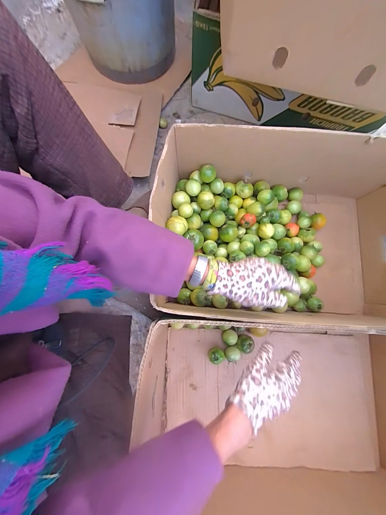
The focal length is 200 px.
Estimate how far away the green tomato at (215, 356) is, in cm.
47.5
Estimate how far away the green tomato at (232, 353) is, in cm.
48.0
